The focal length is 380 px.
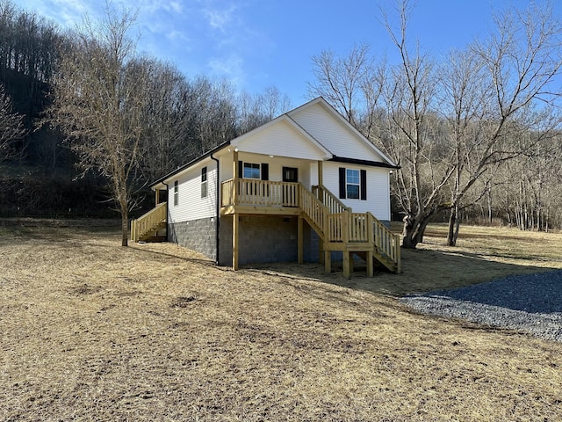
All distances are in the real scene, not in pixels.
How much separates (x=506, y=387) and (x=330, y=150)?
13050 millimetres

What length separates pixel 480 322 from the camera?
7.60m

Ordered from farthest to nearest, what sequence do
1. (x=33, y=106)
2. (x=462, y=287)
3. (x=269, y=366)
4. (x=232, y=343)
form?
(x=33, y=106) > (x=462, y=287) > (x=232, y=343) > (x=269, y=366)

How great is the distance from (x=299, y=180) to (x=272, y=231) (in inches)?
96.7

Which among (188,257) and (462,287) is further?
(188,257)

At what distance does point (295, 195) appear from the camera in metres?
13.5

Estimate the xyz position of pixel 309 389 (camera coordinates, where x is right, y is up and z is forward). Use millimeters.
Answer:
(339, -2111, 4469)

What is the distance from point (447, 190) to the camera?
28922 mm

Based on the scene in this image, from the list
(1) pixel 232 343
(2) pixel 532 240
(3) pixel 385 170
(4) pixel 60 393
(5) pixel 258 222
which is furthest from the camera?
(2) pixel 532 240

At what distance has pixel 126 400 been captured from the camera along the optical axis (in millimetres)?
4117

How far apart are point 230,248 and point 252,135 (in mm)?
4147

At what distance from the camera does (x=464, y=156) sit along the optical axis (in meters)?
18.5

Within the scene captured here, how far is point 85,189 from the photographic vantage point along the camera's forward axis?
31.1 m

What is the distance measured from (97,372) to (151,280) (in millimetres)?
5943

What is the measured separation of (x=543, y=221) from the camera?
1578 inches

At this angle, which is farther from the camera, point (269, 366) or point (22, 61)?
point (22, 61)

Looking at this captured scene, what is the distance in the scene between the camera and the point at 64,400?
4.09 metres

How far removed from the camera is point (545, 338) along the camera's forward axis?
6602 millimetres

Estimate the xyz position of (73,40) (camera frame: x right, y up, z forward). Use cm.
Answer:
(-1557, 1281, 2822)

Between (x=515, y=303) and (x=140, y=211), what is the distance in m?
29.3

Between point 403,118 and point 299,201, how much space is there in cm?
1045

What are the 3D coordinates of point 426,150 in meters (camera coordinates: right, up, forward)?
(8.89, 3.68, 23.03)
